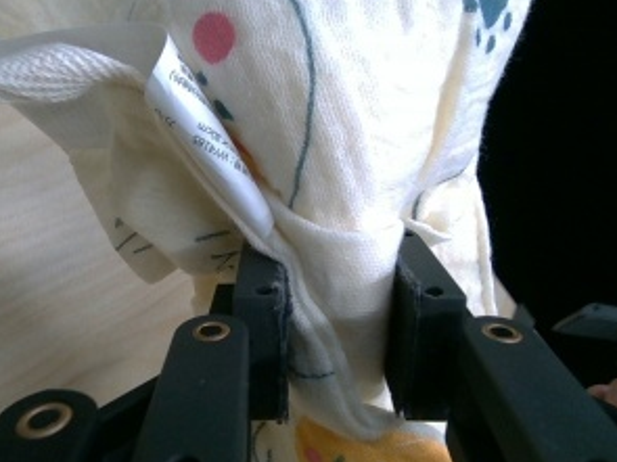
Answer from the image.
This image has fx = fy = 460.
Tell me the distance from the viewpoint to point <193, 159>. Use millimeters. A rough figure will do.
80mm
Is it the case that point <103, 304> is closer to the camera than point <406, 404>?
no
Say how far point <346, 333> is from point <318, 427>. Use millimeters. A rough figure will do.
23mm
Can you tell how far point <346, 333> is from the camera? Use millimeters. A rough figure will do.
89mm
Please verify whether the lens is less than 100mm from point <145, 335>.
no
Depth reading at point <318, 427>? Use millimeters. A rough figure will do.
95mm
